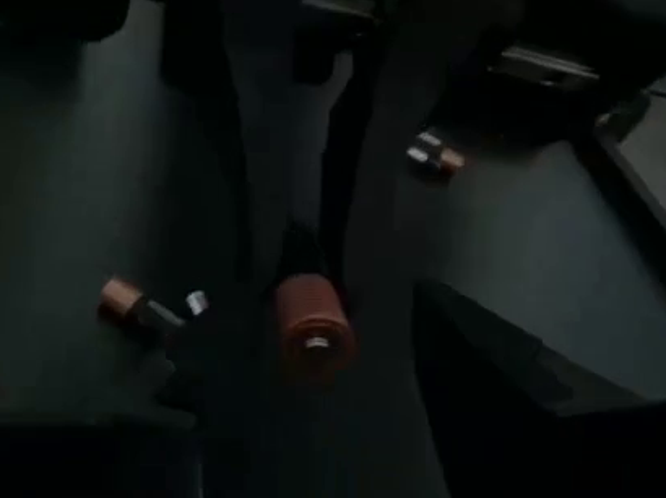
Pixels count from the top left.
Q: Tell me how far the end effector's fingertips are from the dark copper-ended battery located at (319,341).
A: 1.5 centimetres
